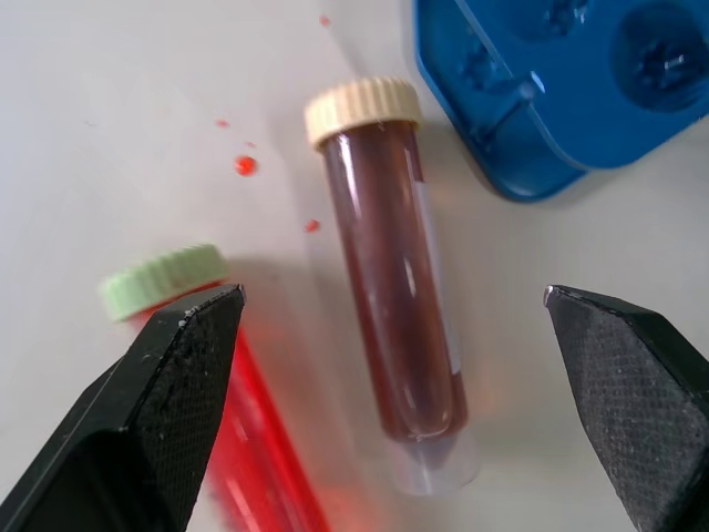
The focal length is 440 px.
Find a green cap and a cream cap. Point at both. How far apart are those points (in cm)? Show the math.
Green cap: pixel (139, 288), depth ≈ 12.0 cm
Cream cap: pixel (372, 100), depth ≈ 12.6 cm
Gap in the image plane ≈ 8.5 cm
Depth gap = 12.6 − 12.0 = 0.6 cm
Straight-line distance = √(gap in the image plane² + depth gap²) = √(8.5² + 0.6²) = 8.5 cm
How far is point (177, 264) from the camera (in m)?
0.124
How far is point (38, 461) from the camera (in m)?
0.055
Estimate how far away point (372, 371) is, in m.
0.137
